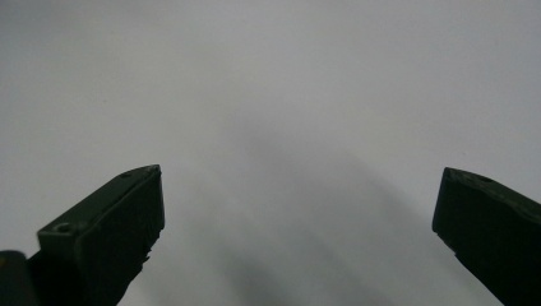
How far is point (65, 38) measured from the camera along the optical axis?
8.34 inches

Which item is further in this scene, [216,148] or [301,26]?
[301,26]

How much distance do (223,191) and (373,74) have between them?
0.430 ft

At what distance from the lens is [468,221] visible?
0.256ft

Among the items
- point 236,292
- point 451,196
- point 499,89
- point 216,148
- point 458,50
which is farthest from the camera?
point 458,50

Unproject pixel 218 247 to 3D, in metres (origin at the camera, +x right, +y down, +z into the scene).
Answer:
(-0.024, 0.044, 0.130)

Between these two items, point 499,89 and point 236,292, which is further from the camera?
point 499,89

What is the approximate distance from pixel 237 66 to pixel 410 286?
0.165m

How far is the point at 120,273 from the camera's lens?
0.222 feet

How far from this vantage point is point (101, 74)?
0.192m

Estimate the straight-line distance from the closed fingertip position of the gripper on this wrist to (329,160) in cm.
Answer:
5.0

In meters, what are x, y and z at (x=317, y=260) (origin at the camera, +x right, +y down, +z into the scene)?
(0.022, 0.049, 0.128)

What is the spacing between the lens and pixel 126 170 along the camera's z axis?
152mm

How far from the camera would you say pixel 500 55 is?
0.204 metres

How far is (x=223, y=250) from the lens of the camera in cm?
13.0

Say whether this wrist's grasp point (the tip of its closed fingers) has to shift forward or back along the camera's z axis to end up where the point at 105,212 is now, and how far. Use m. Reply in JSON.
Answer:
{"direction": "back", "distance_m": 0.049}

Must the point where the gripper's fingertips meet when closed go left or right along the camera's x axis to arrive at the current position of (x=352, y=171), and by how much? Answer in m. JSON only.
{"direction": "right", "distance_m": 0.037}

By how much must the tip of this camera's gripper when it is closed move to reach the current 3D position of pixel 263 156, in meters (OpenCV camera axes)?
(-0.013, -0.007, 0.045)

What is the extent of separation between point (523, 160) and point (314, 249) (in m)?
0.133

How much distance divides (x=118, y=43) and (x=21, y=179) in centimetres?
11.6

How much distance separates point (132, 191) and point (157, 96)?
12.4cm

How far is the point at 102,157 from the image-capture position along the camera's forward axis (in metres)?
0.156

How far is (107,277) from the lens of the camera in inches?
2.48

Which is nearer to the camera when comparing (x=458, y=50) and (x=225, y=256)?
(x=225, y=256)

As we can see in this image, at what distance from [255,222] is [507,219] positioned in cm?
9.7

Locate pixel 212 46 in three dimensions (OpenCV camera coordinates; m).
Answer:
(-0.043, -0.081, 0.208)

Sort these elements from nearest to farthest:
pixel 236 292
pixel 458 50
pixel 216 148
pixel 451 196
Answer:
pixel 451 196 < pixel 236 292 < pixel 216 148 < pixel 458 50
